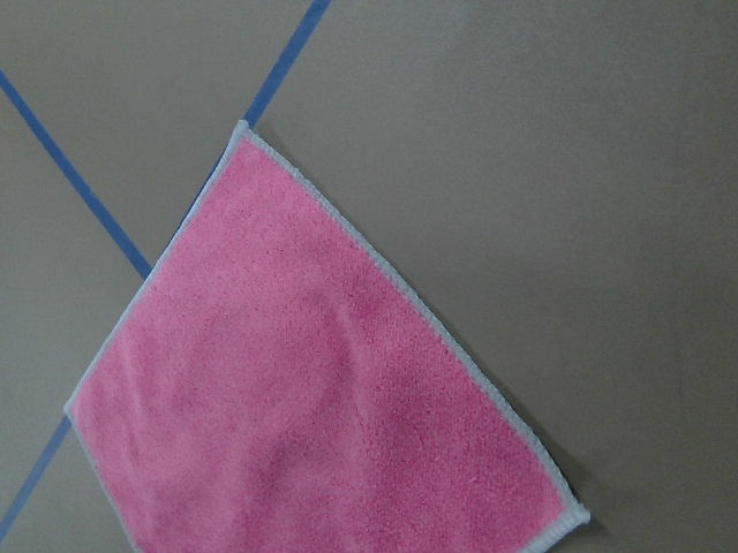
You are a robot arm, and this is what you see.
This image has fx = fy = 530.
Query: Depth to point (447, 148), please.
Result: 0.235 m
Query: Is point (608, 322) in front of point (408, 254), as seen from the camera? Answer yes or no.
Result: yes
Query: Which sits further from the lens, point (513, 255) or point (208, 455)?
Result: point (208, 455)
